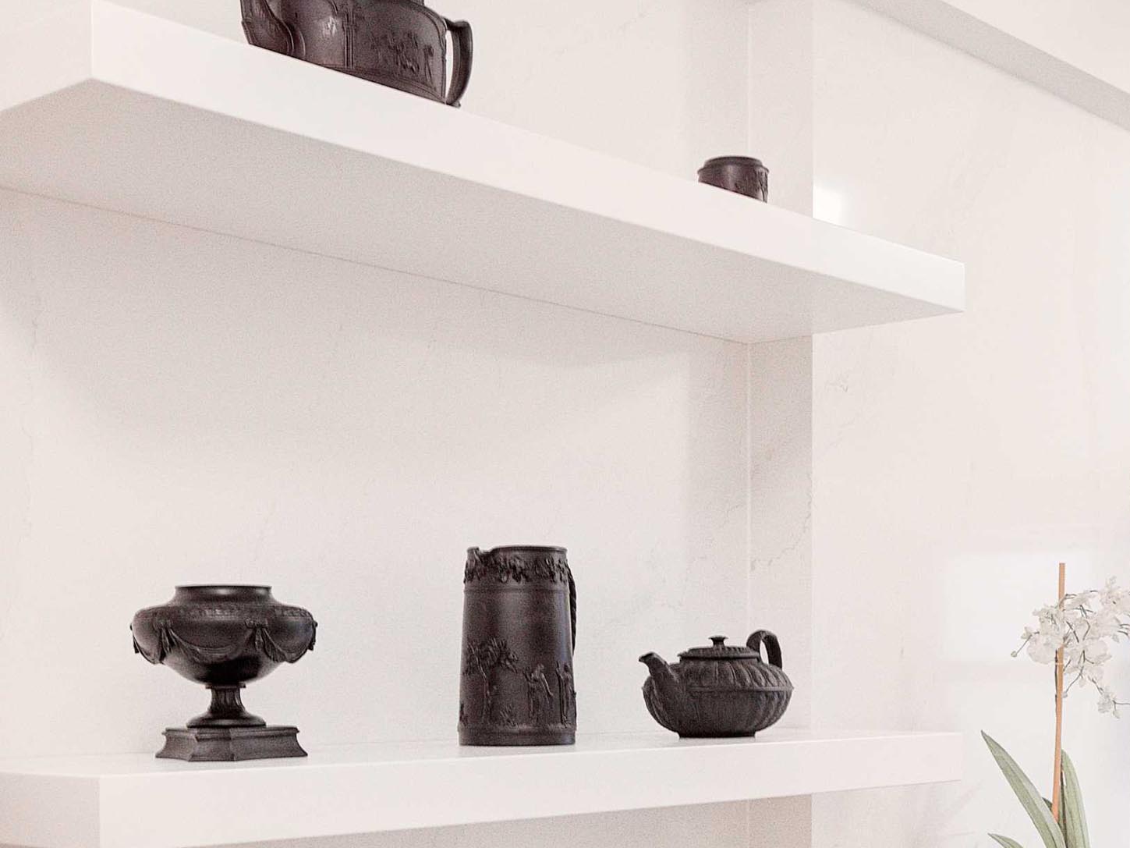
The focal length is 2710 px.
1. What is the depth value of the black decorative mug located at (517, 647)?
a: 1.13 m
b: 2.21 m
b
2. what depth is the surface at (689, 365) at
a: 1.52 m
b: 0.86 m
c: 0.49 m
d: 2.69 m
d
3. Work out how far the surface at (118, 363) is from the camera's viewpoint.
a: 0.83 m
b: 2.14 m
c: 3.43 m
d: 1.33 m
b
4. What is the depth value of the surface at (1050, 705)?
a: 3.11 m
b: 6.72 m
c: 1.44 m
a
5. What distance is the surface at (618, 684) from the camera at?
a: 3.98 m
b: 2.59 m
b
